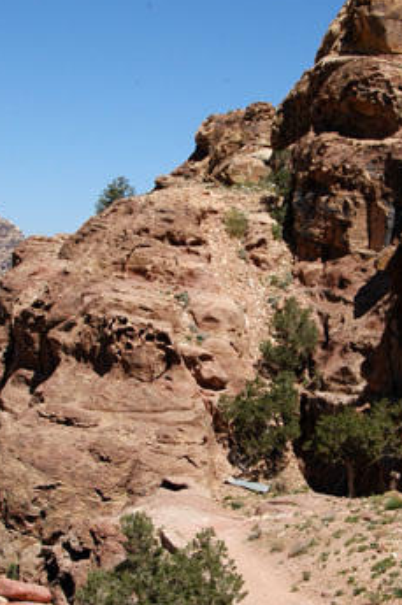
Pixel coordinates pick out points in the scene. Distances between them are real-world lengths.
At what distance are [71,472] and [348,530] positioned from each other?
8093mm

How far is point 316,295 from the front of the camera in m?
33.1

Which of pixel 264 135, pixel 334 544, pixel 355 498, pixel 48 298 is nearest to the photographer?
pixel 334 544

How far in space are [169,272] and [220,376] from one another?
4634mm

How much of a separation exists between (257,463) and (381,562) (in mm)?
10433

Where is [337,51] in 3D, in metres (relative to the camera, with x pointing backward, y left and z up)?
(-38.64, -6.47, 11.82)

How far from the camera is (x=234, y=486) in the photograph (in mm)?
26107

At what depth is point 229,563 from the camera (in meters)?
18.0

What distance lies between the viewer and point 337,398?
28.3 meters

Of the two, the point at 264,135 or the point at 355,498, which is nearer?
the point at 355,498

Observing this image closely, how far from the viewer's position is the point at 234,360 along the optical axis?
29319 mm

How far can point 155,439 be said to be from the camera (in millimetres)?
24552

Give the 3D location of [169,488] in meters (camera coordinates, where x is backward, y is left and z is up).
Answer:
(-23.96, 0.94, -5.53)

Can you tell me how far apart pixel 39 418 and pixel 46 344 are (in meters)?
5.01

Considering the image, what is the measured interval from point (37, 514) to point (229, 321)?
1073 centimetres

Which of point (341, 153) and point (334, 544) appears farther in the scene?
point (341, 153)

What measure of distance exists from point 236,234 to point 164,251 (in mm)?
5689

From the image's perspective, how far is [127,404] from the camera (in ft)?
82.1

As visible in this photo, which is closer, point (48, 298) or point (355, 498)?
point (355, 498)

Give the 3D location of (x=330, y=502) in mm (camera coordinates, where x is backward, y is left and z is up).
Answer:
(-23449, -3802, -5862)

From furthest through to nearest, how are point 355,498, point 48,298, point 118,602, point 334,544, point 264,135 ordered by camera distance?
point 264,135 > point 48,298 > point 355,498 > point 334,544 > point 118,602

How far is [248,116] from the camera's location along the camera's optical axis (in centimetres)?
4995

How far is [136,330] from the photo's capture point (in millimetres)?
25841
